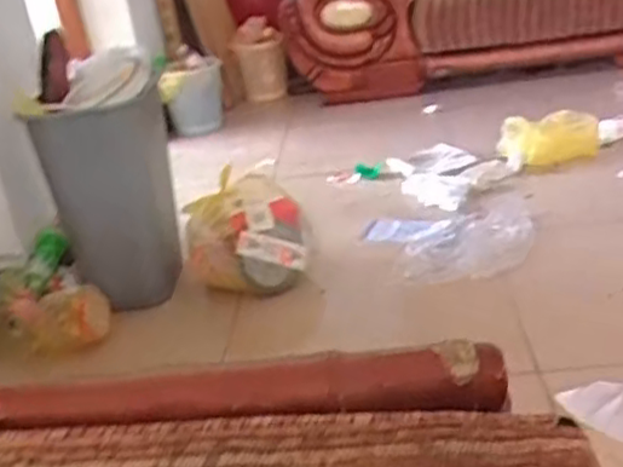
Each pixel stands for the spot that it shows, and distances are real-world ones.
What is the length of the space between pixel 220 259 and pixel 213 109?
3.206ft

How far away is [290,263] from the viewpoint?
1.727 meters

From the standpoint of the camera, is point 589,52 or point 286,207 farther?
point 589,52

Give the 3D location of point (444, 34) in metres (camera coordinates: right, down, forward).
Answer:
(0.421, -0.630, 2.497)

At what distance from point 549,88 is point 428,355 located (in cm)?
217.8

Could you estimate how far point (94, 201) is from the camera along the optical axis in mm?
1765

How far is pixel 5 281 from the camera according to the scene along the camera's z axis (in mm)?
1738

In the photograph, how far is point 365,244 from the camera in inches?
71.11

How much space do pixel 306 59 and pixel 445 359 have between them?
86.46 inches

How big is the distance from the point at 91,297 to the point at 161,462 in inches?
40.12

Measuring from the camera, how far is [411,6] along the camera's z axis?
2462mm

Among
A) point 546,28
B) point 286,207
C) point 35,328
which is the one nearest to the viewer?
point 35,328

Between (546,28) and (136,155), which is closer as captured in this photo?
(136,155)

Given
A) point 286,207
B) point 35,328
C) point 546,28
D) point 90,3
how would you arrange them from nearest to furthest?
point 35,328 < point 286,207 < point 546,28 < point 90,3

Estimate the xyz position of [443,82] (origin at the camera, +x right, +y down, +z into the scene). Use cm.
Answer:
(44.0, -50.3, 263.4)

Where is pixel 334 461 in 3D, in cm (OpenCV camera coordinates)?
(1.9, 18.8, 65.2)

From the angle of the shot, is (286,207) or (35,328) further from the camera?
(286,207)

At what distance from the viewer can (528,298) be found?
1.625 meters

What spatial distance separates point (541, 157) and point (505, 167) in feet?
0.347

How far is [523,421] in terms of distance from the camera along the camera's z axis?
0.682 metres

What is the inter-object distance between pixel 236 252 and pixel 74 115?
1.449 ft

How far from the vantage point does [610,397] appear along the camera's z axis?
4.116 feet

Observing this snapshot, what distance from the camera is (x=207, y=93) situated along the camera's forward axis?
256.4 cm
